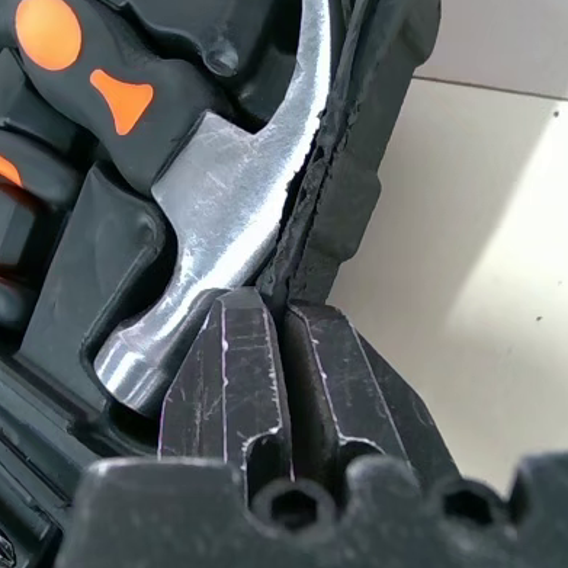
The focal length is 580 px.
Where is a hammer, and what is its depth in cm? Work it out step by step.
Position in the image: (211, 227)
Opposite edges: (105, 385), (331, 33)
Size in pixels = √((331 − 105)² + (385 − 33)²) = 418 px
True size ≈ 8.3 cm
Distance = focal length × true size ÷ size in pixels = 580 × 8.3 ÷ 418 = 11.5 cm
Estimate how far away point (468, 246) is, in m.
0.13
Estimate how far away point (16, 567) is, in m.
0.13
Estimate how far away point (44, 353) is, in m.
0.14
